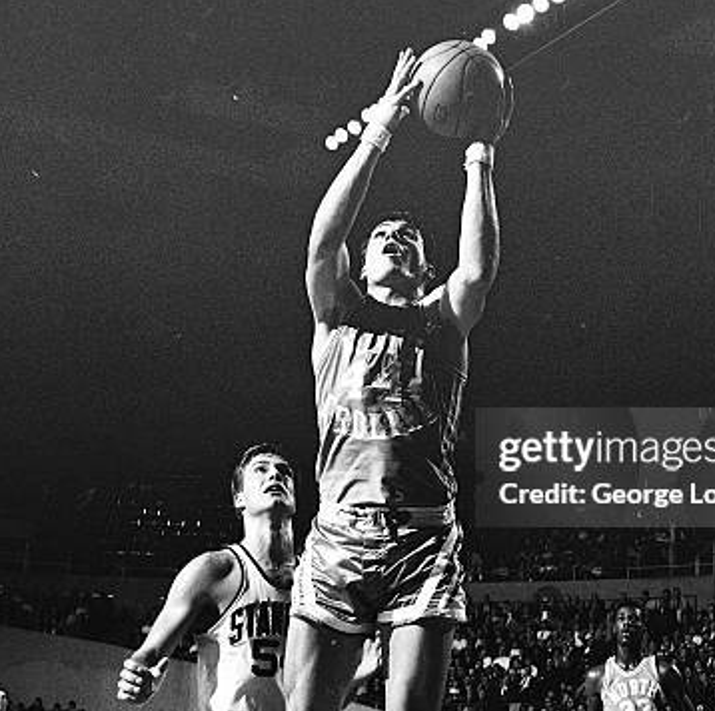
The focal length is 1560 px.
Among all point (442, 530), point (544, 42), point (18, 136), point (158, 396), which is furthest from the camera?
point (158, 396)

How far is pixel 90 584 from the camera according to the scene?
22.1 m

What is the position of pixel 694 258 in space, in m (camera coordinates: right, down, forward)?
(3.78, -1.09, 17.48)

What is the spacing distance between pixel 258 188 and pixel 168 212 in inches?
48.5

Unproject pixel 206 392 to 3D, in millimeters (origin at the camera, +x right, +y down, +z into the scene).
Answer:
(-1935, 471, 20087)

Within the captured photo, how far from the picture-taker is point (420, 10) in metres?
13.6

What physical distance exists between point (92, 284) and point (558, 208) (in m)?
5.86

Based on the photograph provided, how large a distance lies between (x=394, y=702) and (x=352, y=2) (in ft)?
34.8

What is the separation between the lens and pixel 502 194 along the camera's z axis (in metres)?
17.4

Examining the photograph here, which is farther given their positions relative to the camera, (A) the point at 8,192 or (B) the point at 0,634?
(B) the point at 0,634

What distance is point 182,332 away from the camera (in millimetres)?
19622

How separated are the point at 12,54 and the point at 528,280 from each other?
6.54 meters

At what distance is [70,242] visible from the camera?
18814mm

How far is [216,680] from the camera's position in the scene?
4.26m

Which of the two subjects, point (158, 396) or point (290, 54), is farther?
point (158, 396)

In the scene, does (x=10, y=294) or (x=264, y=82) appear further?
(x=10, y=294)

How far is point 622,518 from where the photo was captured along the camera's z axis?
17.4 metres

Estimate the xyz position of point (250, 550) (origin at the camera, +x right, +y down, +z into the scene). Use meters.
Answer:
(-0.30, 0.55, 4.45)

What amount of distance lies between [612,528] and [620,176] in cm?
425

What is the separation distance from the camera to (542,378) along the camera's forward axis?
60.9ft

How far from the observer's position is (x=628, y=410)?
17.5 m

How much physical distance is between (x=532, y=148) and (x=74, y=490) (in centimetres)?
842

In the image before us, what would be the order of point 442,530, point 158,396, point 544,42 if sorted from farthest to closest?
point 158,396 > point 544,42 > point 442,530
